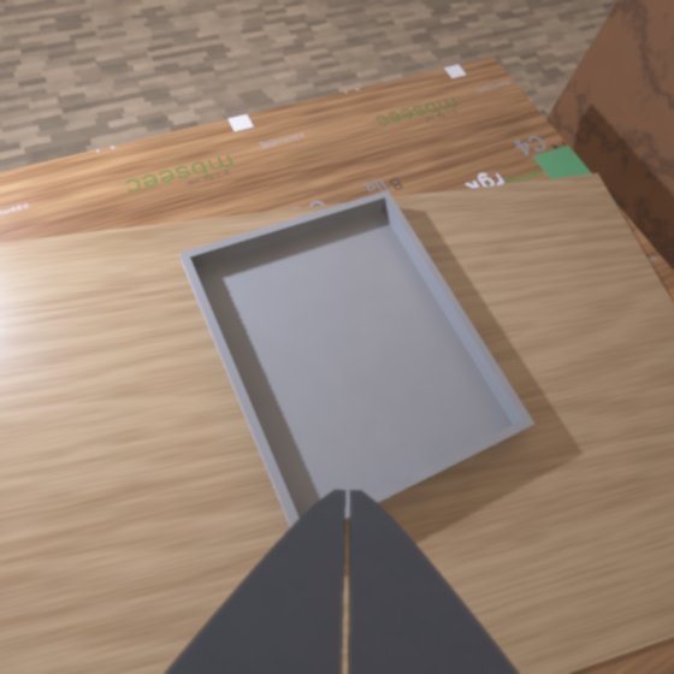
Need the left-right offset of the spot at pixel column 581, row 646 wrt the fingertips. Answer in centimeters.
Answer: Should be 15.3 centimeters right.
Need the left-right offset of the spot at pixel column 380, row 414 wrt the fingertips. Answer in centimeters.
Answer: Should be 2.3 centimeters right.
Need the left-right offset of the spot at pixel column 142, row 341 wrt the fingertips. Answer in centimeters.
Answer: Should be 15.9 centimeters left.
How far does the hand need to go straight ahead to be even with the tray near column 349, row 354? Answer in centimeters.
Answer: Roughly 27.9 centimeters ahead of the tips.
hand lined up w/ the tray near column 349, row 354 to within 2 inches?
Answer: yes
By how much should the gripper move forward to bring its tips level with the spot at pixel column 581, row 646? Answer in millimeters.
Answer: 184 millimeters from the fingertips.
